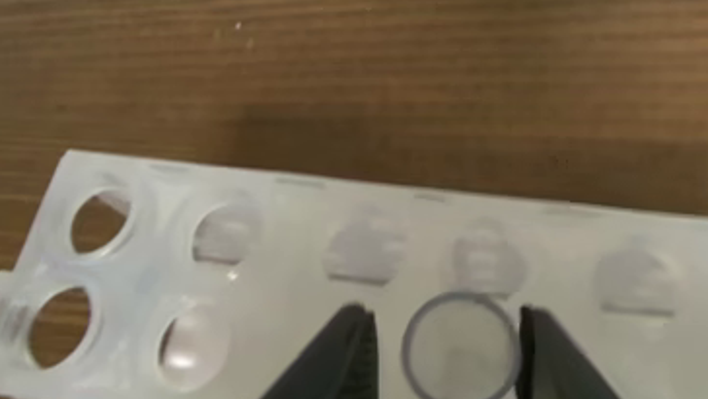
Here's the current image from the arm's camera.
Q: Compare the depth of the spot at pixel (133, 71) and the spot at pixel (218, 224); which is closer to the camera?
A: the spot at pixel (218, 224)
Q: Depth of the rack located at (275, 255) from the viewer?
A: about 0.143 m
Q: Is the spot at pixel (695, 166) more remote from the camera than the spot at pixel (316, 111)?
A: no
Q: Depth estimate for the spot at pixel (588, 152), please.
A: about 0.233 m
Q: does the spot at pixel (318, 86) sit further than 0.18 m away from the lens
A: yes
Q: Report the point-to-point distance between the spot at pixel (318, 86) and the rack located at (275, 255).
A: about 0.137 m
